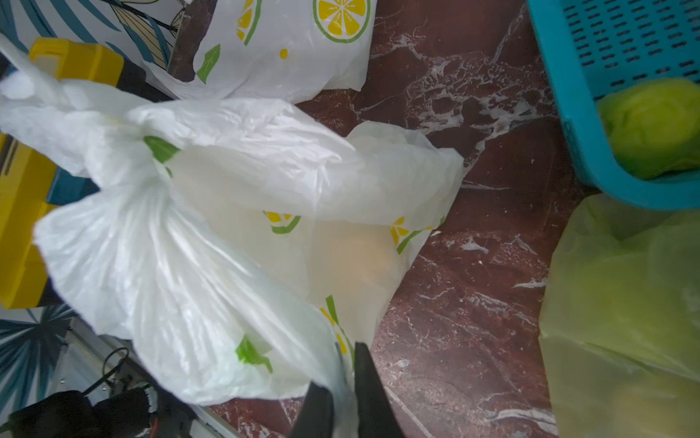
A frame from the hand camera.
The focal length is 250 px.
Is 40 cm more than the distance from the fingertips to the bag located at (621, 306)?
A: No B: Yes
B
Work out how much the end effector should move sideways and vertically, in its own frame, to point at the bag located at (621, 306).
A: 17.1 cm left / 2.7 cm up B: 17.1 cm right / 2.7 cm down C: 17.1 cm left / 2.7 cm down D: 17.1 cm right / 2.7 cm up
B
